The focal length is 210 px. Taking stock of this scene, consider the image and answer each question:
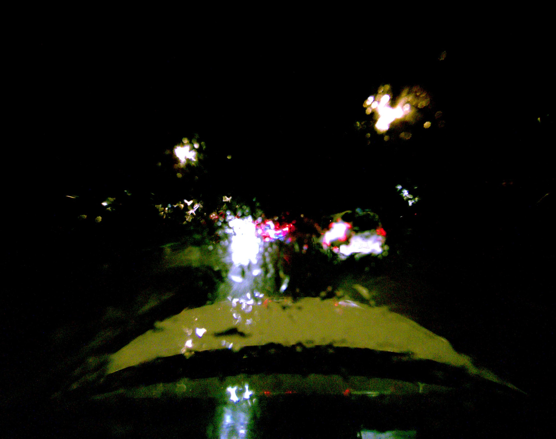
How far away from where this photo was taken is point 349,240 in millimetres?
6328

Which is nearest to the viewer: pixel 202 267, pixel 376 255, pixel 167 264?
pixel 376 255

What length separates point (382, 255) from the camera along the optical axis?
5716 millimetres

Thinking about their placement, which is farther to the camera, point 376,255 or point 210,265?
point 210,265

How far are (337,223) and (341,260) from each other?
111cm

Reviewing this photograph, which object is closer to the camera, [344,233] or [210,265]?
[344,233]

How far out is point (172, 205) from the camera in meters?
19.3

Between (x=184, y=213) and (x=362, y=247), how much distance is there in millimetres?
27651

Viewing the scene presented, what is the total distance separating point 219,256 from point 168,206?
11.0 metres

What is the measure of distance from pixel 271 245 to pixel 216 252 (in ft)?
10.5

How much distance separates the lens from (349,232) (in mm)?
6317

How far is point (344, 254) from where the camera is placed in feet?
20.7

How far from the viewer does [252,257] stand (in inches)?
393

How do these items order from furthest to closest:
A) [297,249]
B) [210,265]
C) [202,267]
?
[297,249], [210,265], [202,267]

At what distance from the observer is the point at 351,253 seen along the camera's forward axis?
6.31 m

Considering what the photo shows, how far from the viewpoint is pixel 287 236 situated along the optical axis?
12637 mm

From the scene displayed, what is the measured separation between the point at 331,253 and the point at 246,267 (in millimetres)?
3023

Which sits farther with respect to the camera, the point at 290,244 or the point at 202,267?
the point at 290,244

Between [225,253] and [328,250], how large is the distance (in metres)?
6.56

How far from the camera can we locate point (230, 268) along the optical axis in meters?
7.48

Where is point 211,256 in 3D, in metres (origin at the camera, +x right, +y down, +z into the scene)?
(-3.55, 1.91, 10.51)

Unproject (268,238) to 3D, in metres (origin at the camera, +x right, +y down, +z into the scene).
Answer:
(-0.80, 1.21, 12.59)

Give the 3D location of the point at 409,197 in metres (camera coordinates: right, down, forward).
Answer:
(37.82, -6.09, 61.83)
